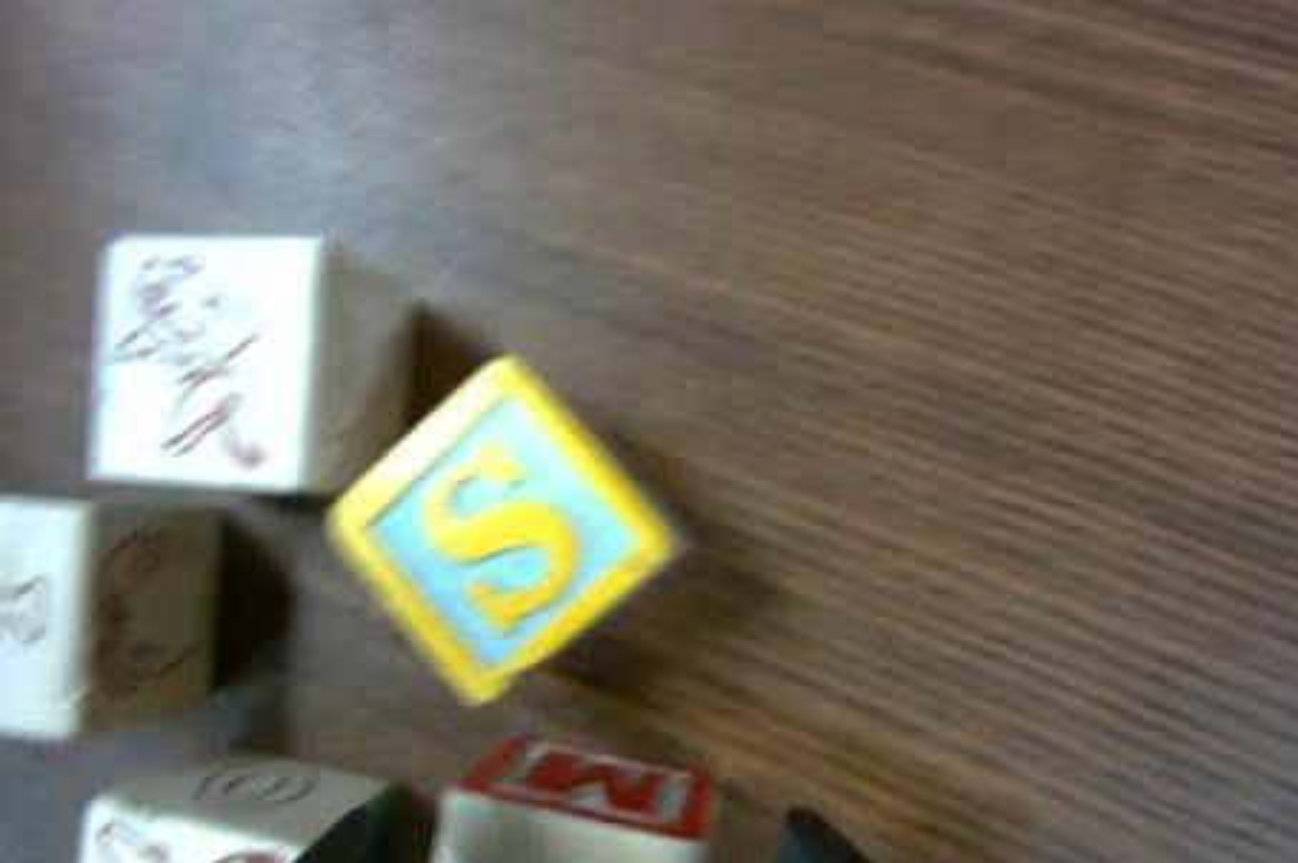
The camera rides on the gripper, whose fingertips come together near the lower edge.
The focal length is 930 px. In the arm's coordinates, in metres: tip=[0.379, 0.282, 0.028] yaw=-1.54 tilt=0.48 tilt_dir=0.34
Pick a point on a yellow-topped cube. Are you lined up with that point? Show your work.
Yellow-topped cube: at (496, 530)
Where the gripper would land: (594, 829)
Offset right in the image: about -0.012 m
Offset up in the image: about 0.033 m
Image right, in the arm's axes = (cos(yaw), sin(yaw)) = (cos(-1.54), sin(-1.54)) = (0.031, -1.000)
Image up, in the arm's axes = (-sin(yaw), cos(yaw)) = (1.000, 0.031)
Move = offset right * image right + offset up * image up = -0.012 * (0.031, -1.000) + 0.033 * (1.000, 0.031) = (0.033, 0.013) m
New position = tip + move = (0.379, 0.282) + (0.033, 0.013) = (0.412, 0.295) m
Length of the move = sqrt(0.033^2 + 0.013^2) = 0.035 m
Lined up (within 0.02 m)? 0.035 >= 0.02, so no
